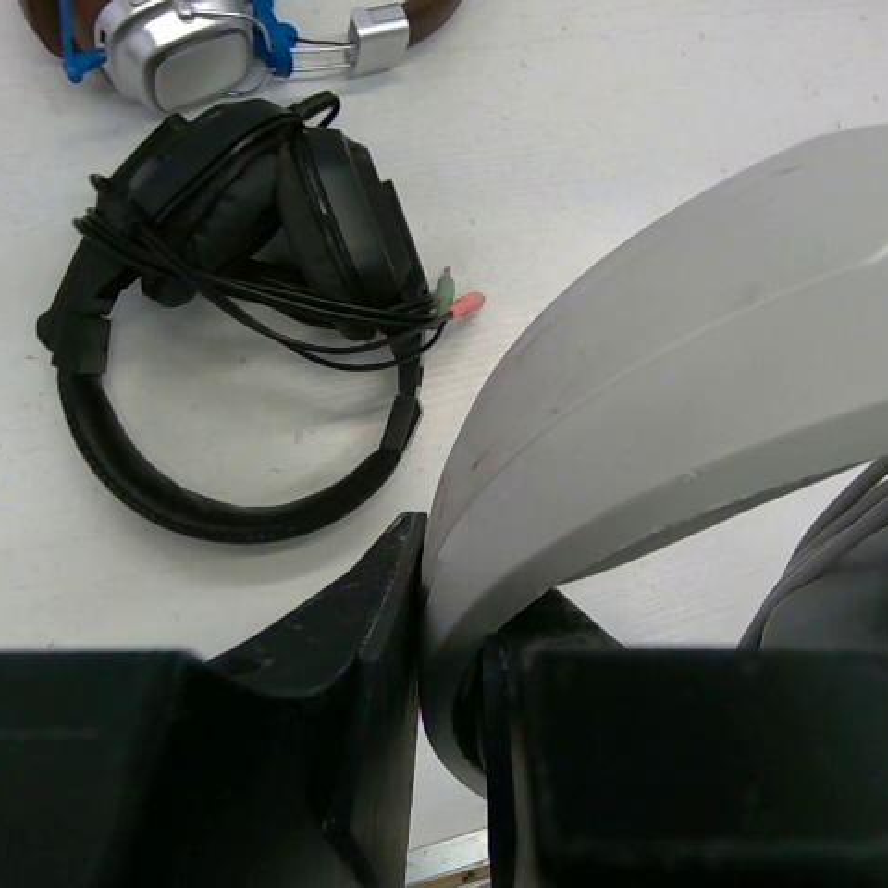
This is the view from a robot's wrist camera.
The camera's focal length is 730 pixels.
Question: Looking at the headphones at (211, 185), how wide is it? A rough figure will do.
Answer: I'd say 16 centimeters.

